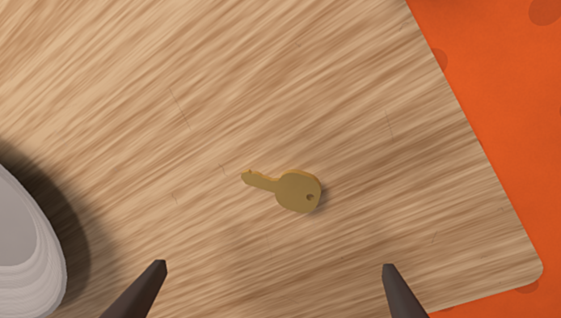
Is it more than 10 cm from the camera to the point at (160, 147)? Return JSON.
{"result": true}

Camera distance of the key near (288, 188)? Answer in cm. Return JSON.
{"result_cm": 19.2}

Could you work out the distance between the point at (120, 226) and the key near (288, 188)? Answer in cm. Return JSON.
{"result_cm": 10.9}

I want to know how far the point at (429, 286) is from the camera. Answer in cm. Return JSON.
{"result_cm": 20.5}

